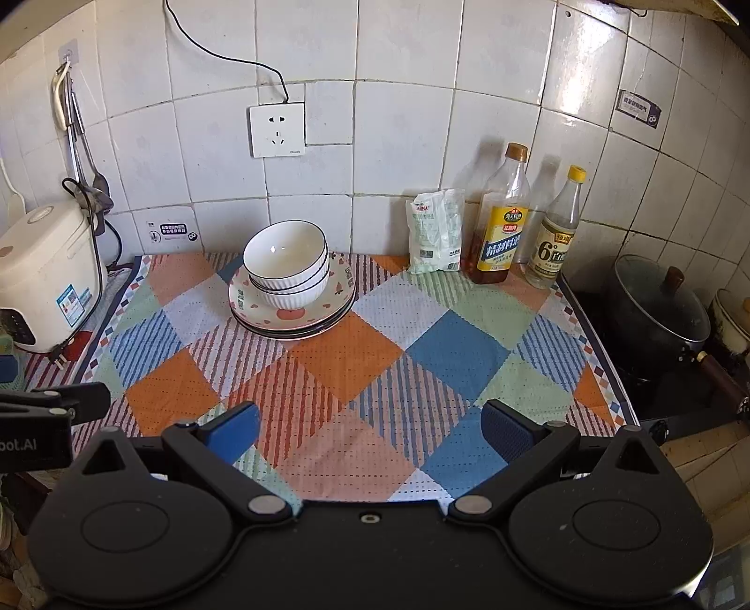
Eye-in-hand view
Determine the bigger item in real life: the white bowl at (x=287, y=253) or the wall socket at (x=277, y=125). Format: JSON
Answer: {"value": "white bowl"}
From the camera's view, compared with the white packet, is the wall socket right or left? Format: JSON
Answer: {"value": "left"}
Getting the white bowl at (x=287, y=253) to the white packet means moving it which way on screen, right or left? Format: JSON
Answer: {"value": "right"}
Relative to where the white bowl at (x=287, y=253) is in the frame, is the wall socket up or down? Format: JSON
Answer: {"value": "up"}
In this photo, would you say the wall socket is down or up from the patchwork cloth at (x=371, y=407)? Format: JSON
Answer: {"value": "up"}
